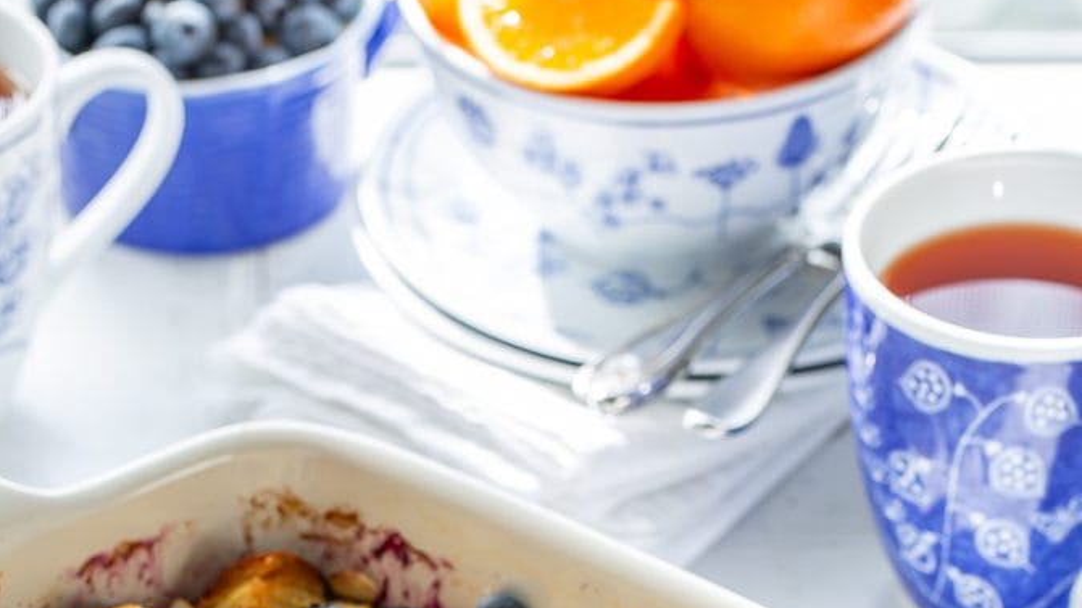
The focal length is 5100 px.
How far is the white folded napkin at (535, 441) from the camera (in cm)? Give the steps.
Edges: (223, 361), (807, 461)
True size ≈ 15.5 cm
Size in the image = √((807 − 223)² + (461 − 361)²) = 592 px
Distance = focal length × true size / size in the image = 5100 × 15.5 / 592 = 133.5 cm
